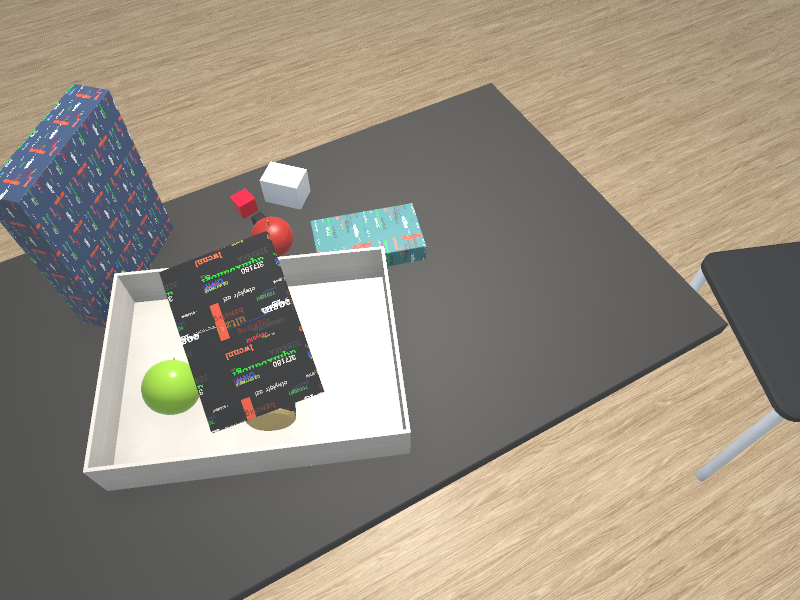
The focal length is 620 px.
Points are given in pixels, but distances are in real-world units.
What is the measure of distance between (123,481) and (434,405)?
0.419 m

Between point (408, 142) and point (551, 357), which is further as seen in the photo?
point (408, 142)

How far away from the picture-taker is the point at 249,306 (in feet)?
2.625

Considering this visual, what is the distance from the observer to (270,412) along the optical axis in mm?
803

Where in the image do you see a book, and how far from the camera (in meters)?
(241, 332), 0.798 meters

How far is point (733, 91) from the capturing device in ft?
8.391

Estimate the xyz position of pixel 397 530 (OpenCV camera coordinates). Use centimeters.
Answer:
(-0.6, 59.3, 159.6)

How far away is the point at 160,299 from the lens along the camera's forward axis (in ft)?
3.197

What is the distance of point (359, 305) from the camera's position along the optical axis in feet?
3.179

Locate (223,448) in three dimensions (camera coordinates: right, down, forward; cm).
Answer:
(-23.9, 20.1, 84.1)

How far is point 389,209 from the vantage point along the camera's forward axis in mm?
1035

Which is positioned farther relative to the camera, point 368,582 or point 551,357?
point 368,582

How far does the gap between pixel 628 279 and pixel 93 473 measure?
81.7cm

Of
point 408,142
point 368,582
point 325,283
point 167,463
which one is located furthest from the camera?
point 368,582

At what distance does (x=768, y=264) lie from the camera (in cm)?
149.2

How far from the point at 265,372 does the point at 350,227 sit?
1.049 ft

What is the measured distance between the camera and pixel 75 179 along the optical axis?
80.0cm

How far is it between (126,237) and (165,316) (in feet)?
0.432
